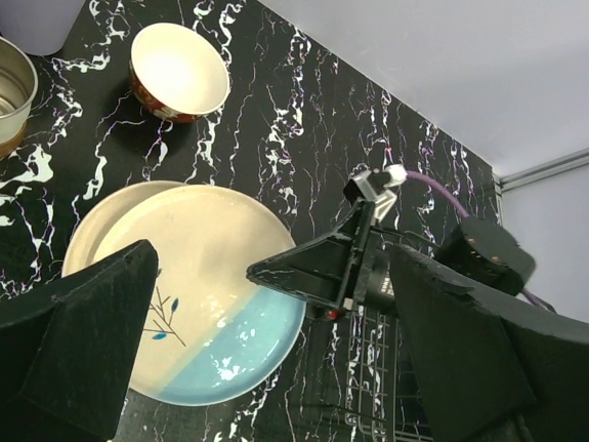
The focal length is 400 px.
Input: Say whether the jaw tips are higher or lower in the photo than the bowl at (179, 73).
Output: lower
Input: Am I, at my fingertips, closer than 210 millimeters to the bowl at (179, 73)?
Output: no
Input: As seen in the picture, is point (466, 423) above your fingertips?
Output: no
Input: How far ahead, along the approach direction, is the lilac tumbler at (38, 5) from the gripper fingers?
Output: 0.275 meters
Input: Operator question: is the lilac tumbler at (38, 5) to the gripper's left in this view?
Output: yes
